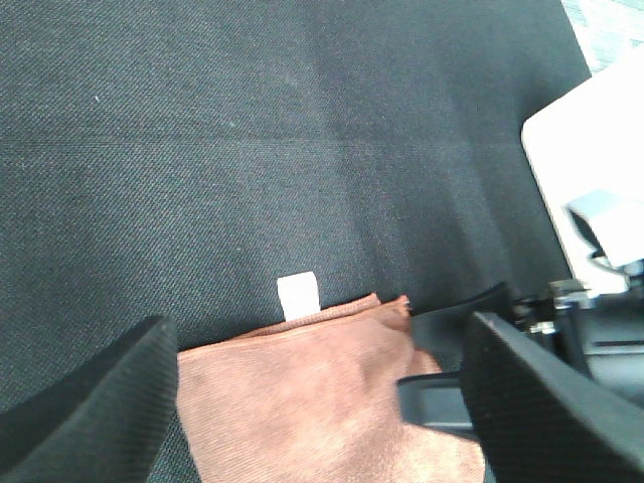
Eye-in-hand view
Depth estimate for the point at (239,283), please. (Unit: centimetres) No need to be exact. That's 30 centimetres.
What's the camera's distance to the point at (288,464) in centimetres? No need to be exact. Close to 28 centimetres.
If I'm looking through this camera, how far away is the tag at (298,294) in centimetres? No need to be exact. Maybe 32 centimetres.
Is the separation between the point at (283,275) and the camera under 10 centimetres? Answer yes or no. no
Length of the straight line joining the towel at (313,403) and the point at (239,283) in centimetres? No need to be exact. Looks like 8 centimetres.
